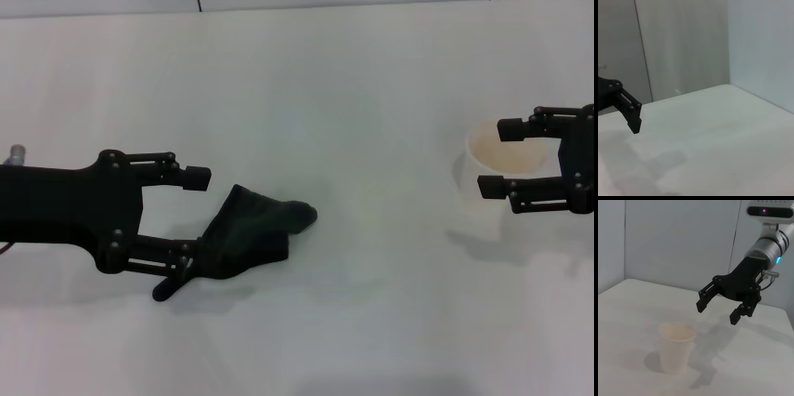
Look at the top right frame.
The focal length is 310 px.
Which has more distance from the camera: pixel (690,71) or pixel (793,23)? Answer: pixel (690,71)
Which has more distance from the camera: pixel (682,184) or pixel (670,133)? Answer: pixel (670,133)
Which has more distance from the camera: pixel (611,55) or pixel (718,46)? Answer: pixel (611,55)
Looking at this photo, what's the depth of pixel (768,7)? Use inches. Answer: 27.3 in
